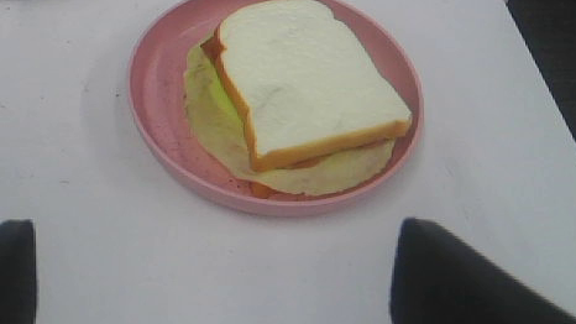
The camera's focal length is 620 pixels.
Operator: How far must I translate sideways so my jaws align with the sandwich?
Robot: 63 millimeters to the right
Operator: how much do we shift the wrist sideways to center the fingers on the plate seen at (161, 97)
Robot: 35 millimeters to the left
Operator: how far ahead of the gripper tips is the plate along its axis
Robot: about 326 millimeters
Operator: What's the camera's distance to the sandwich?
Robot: about 410 millimeters
